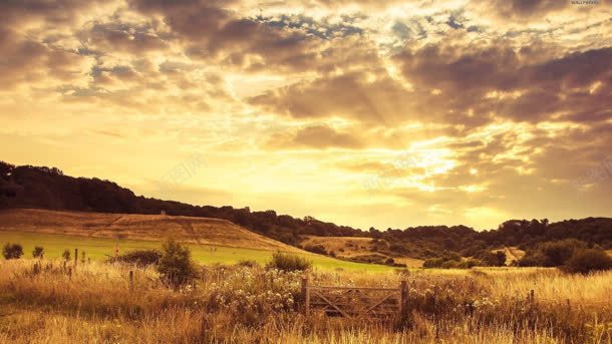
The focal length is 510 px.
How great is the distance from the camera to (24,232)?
2675 inches

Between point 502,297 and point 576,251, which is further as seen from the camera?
point 576,251

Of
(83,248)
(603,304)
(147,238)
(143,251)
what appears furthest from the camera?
(147,238)

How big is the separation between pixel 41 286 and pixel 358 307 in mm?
13552

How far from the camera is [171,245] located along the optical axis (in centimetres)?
2753

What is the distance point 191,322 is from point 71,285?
10632mm

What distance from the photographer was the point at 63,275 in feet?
80.2

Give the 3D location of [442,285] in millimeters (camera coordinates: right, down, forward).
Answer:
(6459, 5347, 23891)

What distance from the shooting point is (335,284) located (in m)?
24.8

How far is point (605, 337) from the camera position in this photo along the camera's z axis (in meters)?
14.5

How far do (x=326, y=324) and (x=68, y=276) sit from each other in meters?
14.0

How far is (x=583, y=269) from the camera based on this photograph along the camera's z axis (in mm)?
45281

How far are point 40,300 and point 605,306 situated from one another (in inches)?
858

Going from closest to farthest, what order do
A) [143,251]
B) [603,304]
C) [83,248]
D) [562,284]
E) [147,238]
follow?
[603,304]
[562,284]
[143,251]
[83,248]
[147,238]

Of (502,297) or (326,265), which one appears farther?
(326,265)

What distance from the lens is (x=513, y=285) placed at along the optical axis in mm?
25594

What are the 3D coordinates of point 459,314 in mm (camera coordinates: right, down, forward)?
(6032, 5616, 19969)

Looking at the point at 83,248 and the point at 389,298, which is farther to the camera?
the point at 83,248

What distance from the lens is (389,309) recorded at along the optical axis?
20.5 meters

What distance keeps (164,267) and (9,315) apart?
957 centimetres

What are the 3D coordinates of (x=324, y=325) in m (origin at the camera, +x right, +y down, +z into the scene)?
(0.64, 5.32, 17.56)

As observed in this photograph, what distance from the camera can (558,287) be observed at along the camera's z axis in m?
22.6

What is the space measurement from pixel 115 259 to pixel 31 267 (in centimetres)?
1064
